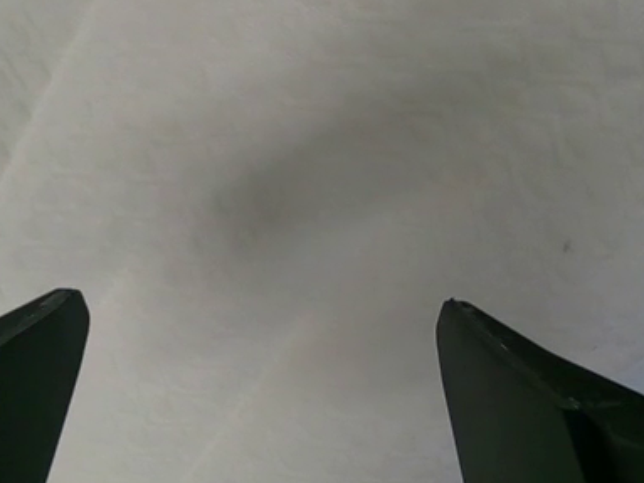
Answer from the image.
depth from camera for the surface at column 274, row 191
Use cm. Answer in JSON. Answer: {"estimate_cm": 20.9}
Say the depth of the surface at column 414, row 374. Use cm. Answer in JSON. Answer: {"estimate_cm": 22.7}
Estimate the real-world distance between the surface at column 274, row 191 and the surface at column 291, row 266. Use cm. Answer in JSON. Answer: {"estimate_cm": 2.6}
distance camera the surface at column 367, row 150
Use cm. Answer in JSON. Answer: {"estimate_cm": 20.2}
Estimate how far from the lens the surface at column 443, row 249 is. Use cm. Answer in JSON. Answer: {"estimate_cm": 21.1}
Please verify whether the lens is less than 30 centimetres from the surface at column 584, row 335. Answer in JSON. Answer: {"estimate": true}
